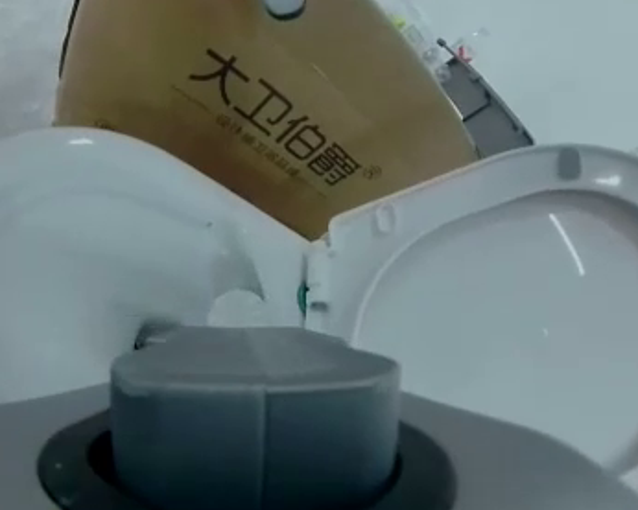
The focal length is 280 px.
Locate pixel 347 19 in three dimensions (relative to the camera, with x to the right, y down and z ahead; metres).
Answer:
(0.052, -0.305, 0.303)

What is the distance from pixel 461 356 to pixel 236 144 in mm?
462

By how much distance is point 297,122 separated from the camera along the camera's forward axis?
441 mm

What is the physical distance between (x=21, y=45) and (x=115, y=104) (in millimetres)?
573

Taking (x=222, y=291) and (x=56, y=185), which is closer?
(x=56, y=185)

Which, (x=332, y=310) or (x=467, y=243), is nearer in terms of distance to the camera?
(x=467, y=243)

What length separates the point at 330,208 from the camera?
24.53 inches

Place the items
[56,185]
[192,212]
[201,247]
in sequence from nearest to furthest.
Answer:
1. [56,185]
2. [192,212]
3. [201,247]

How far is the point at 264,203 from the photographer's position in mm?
607

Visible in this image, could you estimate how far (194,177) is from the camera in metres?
0.300

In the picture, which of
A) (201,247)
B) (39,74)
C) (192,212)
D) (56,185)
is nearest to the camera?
(56,185)

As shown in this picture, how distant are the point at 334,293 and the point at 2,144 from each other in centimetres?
37.9

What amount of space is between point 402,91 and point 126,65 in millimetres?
442

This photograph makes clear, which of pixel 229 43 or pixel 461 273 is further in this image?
pixel 229 43

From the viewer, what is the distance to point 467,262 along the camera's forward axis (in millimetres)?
264

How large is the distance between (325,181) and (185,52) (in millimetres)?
345

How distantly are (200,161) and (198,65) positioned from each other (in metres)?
0.195

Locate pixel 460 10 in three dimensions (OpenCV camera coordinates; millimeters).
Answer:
(519, -795, 729)

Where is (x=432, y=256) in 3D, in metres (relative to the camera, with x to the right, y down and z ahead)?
(0.115, 0.003, 0.285)

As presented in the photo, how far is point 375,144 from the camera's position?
0.480 metres

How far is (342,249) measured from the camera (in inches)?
13.95

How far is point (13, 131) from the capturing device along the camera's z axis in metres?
0.363

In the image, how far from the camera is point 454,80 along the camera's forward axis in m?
0.532
